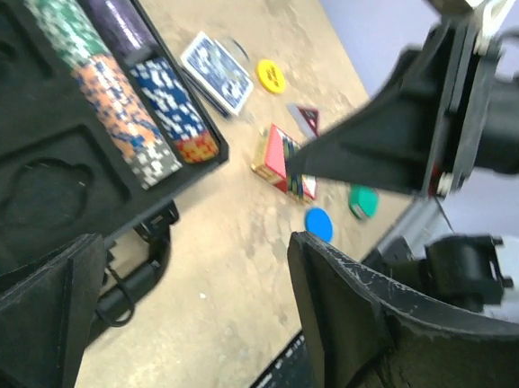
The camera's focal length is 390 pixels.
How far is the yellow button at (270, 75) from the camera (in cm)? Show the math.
Real span ≈ 5.3 cm
Edges: (262, 59), (279, 93)
Span in the image = √((279 − 262)² + (93 − 59)²) = 38 px
Depth = focal length × real span / span in the image = 390 × 5.3 / 38 = 54.4 cm
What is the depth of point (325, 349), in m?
0.11
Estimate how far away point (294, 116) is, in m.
0.55
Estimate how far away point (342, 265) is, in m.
0.10
